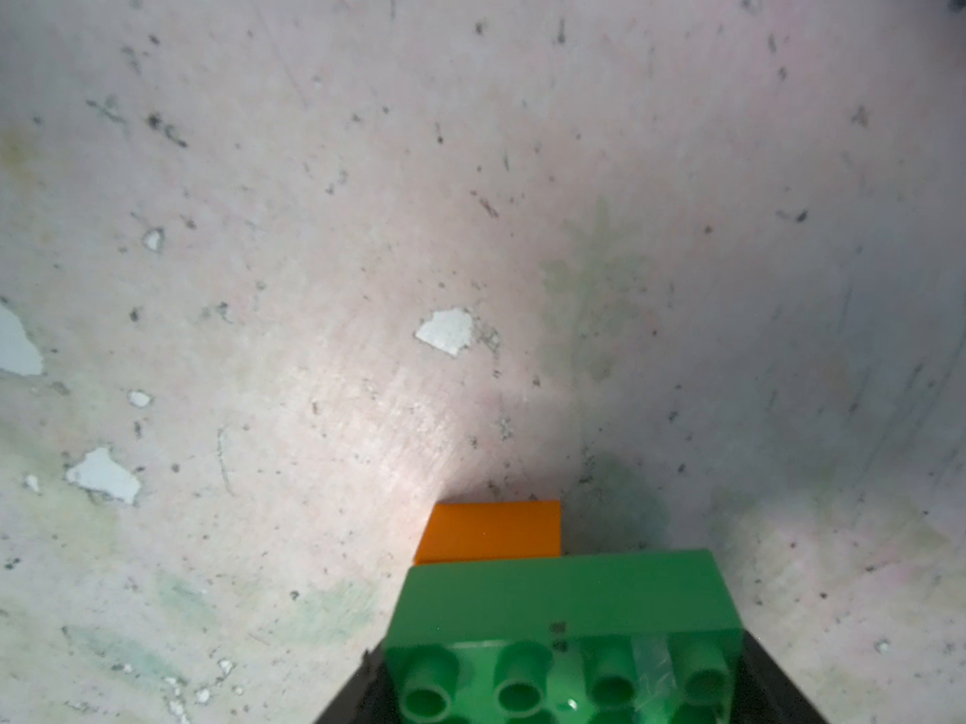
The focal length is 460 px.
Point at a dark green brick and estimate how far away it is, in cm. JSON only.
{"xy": [565, 594], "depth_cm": 8.5}
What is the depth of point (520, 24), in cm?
8.1
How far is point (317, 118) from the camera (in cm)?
8.7
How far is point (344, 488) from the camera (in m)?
0.115
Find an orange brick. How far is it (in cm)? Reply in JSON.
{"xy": [496, 533], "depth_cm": 10.5}
